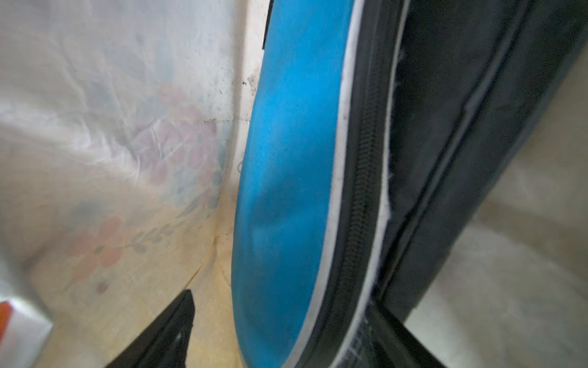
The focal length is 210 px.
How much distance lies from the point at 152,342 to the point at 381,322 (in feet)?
0.25

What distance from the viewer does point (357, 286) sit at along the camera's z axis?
2.95 inches

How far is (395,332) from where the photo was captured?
6.7cm

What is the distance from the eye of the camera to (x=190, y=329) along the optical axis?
9.2cm

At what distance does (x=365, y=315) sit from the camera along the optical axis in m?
0.09

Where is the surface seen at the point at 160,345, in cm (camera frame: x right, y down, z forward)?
(-4.0, 5.0, 6.9)

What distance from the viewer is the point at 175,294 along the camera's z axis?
0.20m

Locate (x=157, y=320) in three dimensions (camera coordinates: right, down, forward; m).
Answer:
(-0.044, 0.046, 0.075)

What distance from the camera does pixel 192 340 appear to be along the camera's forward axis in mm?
200

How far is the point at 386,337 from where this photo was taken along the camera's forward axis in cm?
6.9

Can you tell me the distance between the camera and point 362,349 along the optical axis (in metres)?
0.08

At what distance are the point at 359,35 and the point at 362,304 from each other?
0.09 metres

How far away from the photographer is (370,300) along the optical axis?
0.08m

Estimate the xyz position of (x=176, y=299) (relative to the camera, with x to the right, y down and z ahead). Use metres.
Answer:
(-0.043, 0.044, 0.085)
